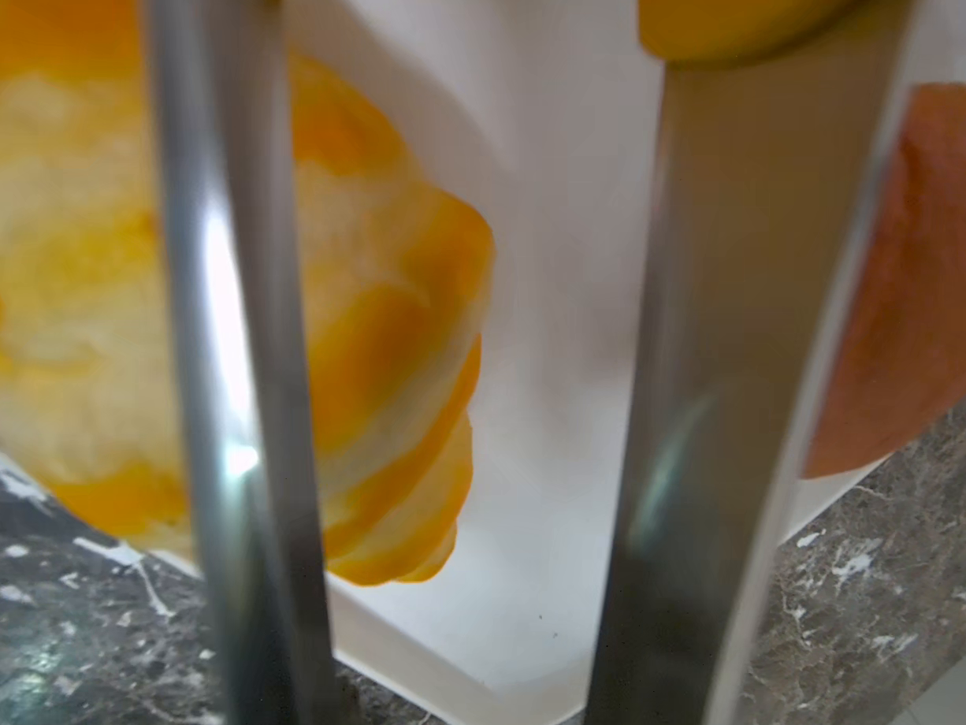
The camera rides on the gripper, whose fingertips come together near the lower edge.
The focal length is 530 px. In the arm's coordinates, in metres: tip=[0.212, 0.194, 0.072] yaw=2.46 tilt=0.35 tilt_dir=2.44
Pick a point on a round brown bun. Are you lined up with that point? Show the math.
Round brown bun: at (945, 278)
Where the gripper would land: (442, 563)
Error right in the image ≈ 0.100 m
Error up in the image ≈ 0.061 m
Image right, in the arm's axes = (cos(yaw), sin(yaw)) = (cos(2.46), sin(2.46)) = (-0.777, 0.630)
Image up, in the arm's axes = (-sin(yaw), cos(yaw)) = (-0.630, -0.777)
Move = error right * image right + error up * image up = 0.100 * (-0.777, 0.630) + 0.061 * (-0.630, -0.777) = (-0.116, 0.016) m
Target = tip + move = (0.212, 0.194) + (-0.116, 0.016) = (0.096, 0.210) m
Distance to move = sqrt((-0.116)^2 + 0.016^2) = 0.117 m
Lined up (within 0.02 m)? 0.117 >= 0.02, so no
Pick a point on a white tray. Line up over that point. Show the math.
White tray: at (499, 61)
Where the gripper would land: (442, 563)
Error right in the image ≈ 0.020 m
Error up in the image ≈ 0.096 m
Image right, in the arm's axes = (cos(yaw), sin(yaw)) = (cos(2.46), sin(2.46)) = (-0.777, 0.630)
Image up, in the arm's axes = (-sin(yaw), cos(yaw)) = (-0.630, -0.777)
Move = error right * image right + error up * image up = 0.020 * (-0.777, 0.630) + 0.096 * (-0.630, -0.777) = (-0.076, -0.062) m
Target = tip + move = (0.212, 0.194) + (-0.076, -0.062) = (0.136, 0.132) m
Distance to move = sqrt((-0.076)^2 + (-0.062)^2) = 0.098 m
Lined up before moving (within 0.02 m)? 0.098 >= 0.02, so no
